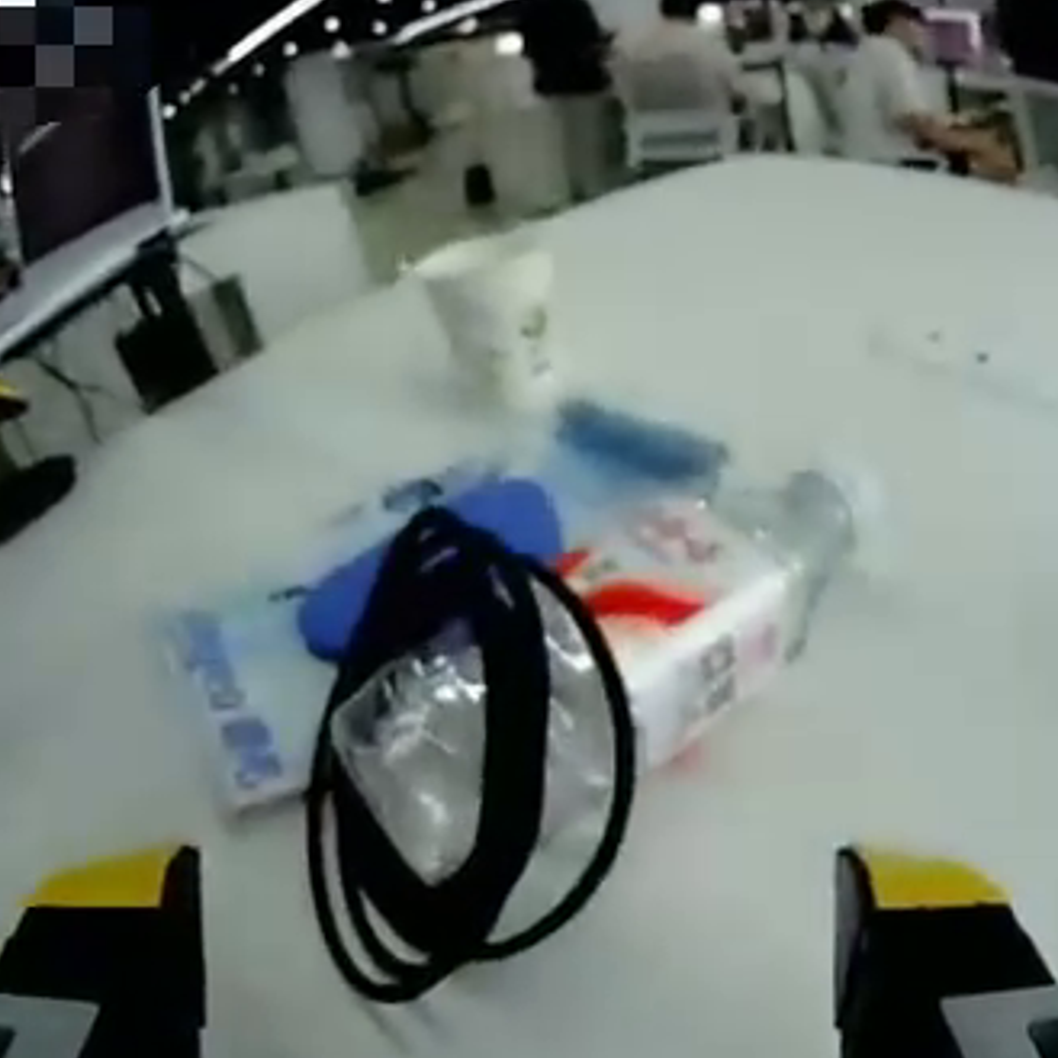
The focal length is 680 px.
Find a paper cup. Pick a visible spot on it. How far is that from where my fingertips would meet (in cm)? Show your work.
Where the fingertips would meet: pixel (566, 838), depth ≈ 12.8 cm
Paper cup: pixel (487, 284), depth ≈ 31.2 cm
Forward = object depth - fingertip depth = 31.2 - 12.8 = 18.4 cm
Right of the fingertips ≈ -2.2 cm
Down from the fingertips ≈ -18.9 cm
Distance = √(forward² + right² + down²) = √(18.4² + (-2.2)² + (-18.9)²) = 26.5 cm
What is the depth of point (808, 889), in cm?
13.9
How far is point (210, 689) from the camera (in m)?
0.211
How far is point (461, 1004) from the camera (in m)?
0.137
